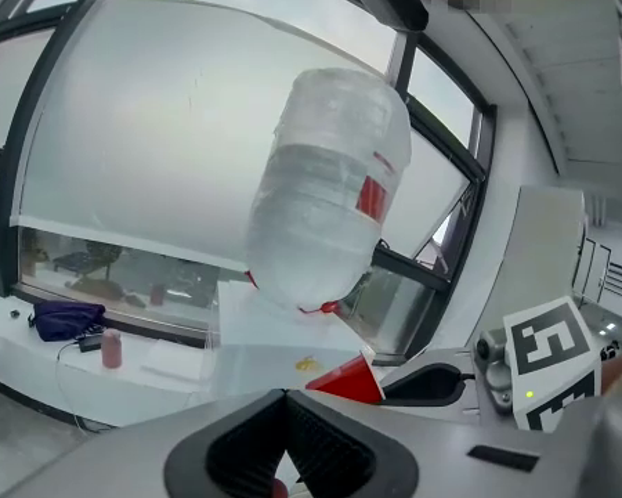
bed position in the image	Not in this picture.
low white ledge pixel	(114, 376)
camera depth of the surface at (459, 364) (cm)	14.9
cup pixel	(347, 379)
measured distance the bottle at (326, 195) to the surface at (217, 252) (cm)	68.8
